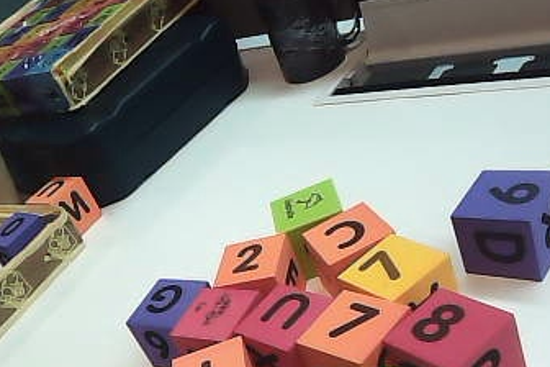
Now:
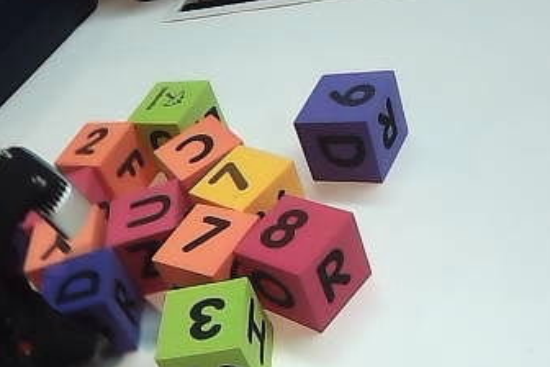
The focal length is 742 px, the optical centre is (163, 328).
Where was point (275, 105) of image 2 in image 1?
[431, 197]
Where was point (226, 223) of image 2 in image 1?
[375, 312]
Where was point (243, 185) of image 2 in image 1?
[394, 275]
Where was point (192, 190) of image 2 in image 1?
[340, 276]
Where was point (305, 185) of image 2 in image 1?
[459, 279]
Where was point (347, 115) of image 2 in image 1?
[508, 213]
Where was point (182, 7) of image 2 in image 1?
[333, 91]
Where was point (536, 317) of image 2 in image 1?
out of view
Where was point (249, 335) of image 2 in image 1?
out of view
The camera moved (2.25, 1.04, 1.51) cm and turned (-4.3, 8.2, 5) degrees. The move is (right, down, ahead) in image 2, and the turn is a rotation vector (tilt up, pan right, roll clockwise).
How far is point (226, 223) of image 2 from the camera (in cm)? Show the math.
In image 1: (375, 312)
Lens distortion: small
Corrected for the turn = (375, 312) rotated by (4.3, -8.2, -5) degrees = (260, 244)
Parallax in x = 260 - 226 = 34 px
Pixels from centre = 260 - 163 = 97 px
Depth = (focal length · move right - pixels from centre · move ahead) / parallax = (742 · 2.25 - 97 · 1.51) / 34 = (1669.5 - 146.47) / 34 = 1523.03 / 34 = 44.8 cm
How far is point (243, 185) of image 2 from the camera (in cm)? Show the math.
In image 1: (394, 275)
Lens distortion: small
Corrected for the turn = (394, 275) rotated by (4.3, -8.2, -5) degrees = (276, 206)
Parallax in x = 276 - 243 = 33 px
Pixels from centre = 276 - 163 = 113 px
Depth = (focal length · move right - pixels from centre · move ahead) / parallax = (742 · 2.25 - 113 · 1.51) / 33 = (1669.5 - 170.63) / 33 = 1498.87 / 33 = 45.4 cm
